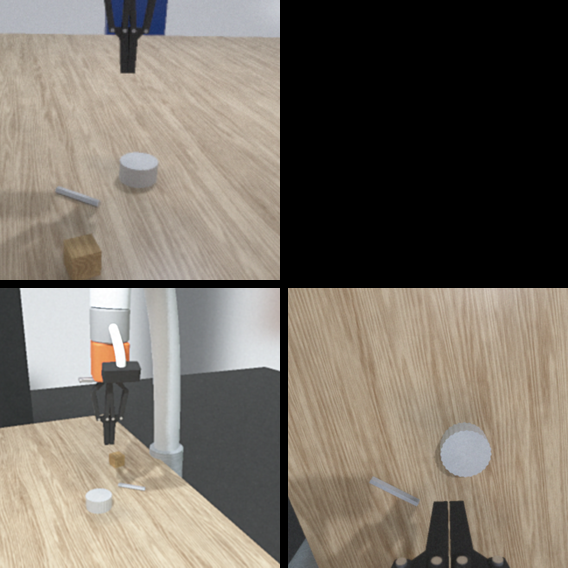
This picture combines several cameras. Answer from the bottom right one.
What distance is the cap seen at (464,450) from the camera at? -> Around 29 centimetres
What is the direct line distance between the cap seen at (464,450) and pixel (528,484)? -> Around 10 centimetres
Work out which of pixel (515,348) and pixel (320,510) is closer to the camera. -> Pixel (515,348)
